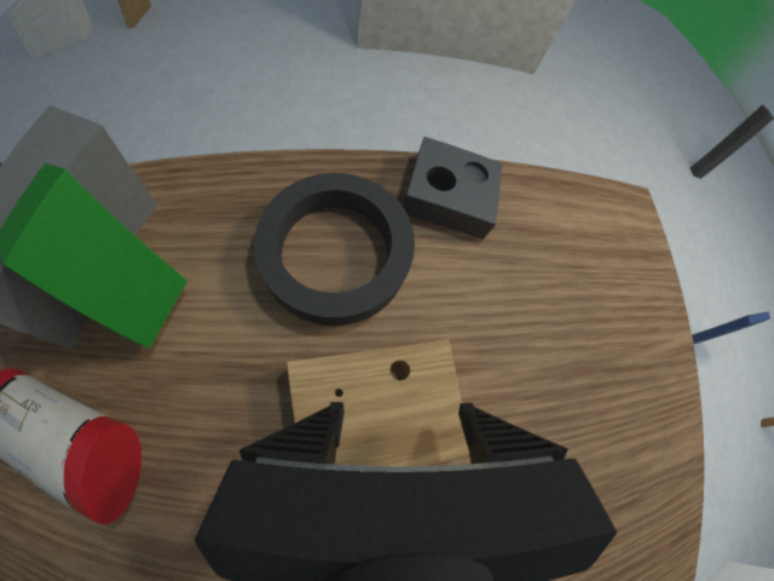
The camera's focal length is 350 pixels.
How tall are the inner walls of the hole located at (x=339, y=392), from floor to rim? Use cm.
1
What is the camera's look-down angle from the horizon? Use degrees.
70
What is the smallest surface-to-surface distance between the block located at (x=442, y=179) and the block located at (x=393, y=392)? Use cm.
9
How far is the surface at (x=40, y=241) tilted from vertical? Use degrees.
17
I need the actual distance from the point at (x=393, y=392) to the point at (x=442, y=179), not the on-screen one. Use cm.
17
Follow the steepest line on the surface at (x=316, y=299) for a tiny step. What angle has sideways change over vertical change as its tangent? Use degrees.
90
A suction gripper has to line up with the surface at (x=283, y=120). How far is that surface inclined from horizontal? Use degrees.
0
